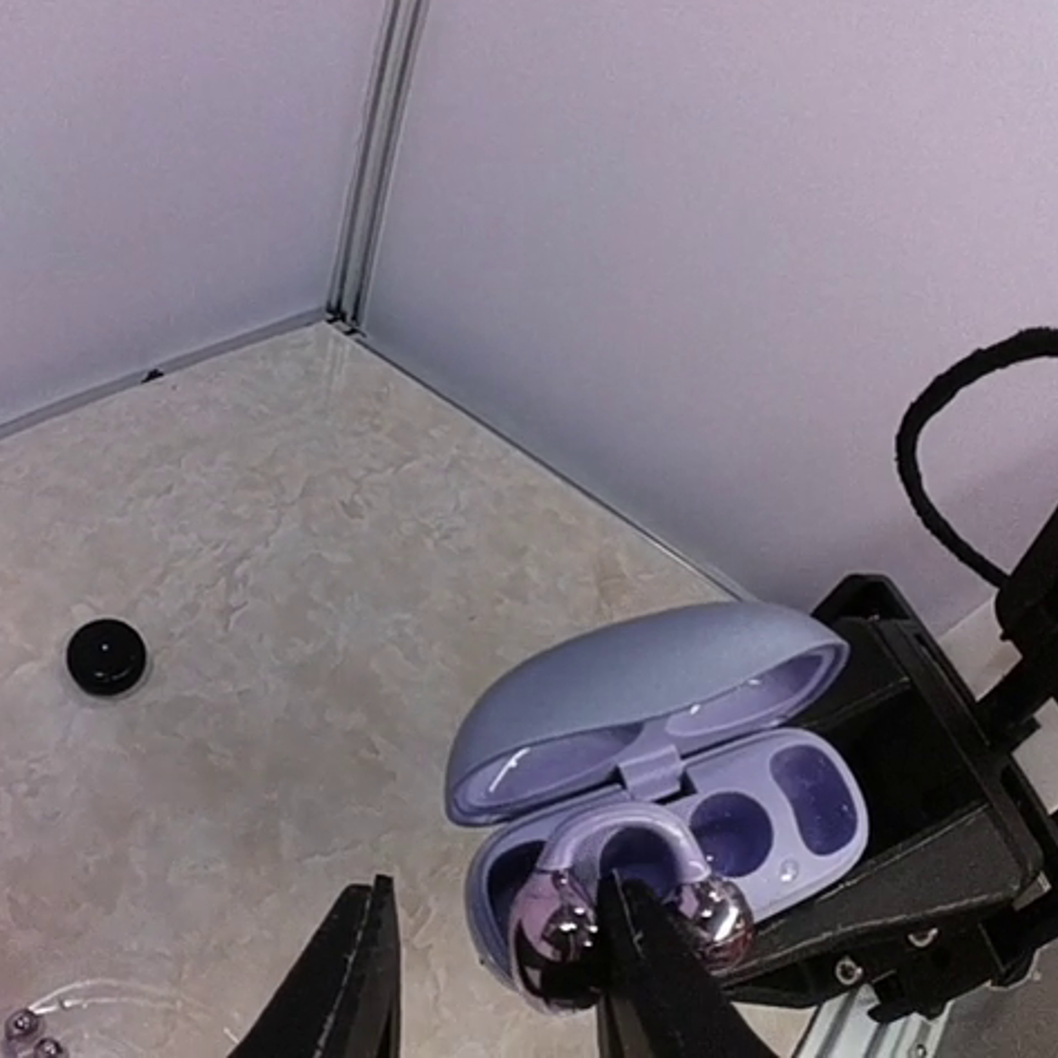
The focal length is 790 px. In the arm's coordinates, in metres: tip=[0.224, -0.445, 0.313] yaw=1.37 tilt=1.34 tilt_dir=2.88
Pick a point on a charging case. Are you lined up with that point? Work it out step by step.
Charging case: at (665, 705)
Spot straight below the gripper: (495, 913)
Gap right in the image ~ 0.017 m
Gap up in the image ~ 0.020 m
Image right, in the arm's axes = (cos(yaw), sin(yaw)) = (cos(1.37), sin(1.37)) = (0.199, 0.980)
Image up, in the arm's axes = (-sin(yaw), cos(yaw)) = (-0.980, 0.199)
Move = gap right * image right + gap up * image up = 0.017 * (0.199, 0.980) + 0.020 * (-0.980, 0.199) = (-0.016, 0.021) m
New position = tip + move = (0.224, -0.445) + (-0.016, 0.021) = (0.208, -0.424) m
Distance to move = sqrt((-0.016)**2 + 0.021**2) = 0.026 m
Lined up (within 0.02 m)? 0.026 >= 0.02, so no
